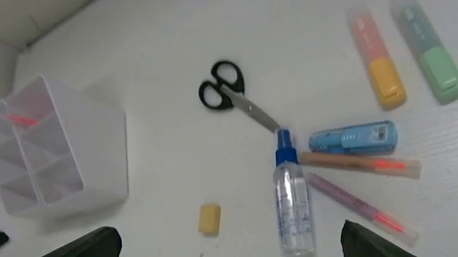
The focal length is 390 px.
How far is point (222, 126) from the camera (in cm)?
48.0
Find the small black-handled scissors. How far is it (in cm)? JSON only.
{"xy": [236, 101], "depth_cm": 46.8}
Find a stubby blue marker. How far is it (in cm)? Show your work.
Location: (354, 137)
Endpoints: (309, 137), (397, 137)
Size in pixels = 397 - 309 = 88 px
Real size ≈ 8.5 cm
Distance from the camera = focal length × real size / size in pixels = 390 × 8.5 / 88 = 37.7 cm
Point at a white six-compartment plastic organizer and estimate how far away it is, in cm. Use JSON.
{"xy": [50, 152], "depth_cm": 57.0}
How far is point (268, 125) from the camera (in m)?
0.438
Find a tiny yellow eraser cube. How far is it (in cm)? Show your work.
Location: (210, 219)
Endpoints: (209, 204), (209, 235)
Size in pixels = 235 - 204 = 31 px
Real size ≈ 3.6 cm
Distance from the camera = focal length × real size / size in pixels = 390 × 3.6 / 31 = 45.3 cm
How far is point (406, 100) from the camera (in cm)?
35.9
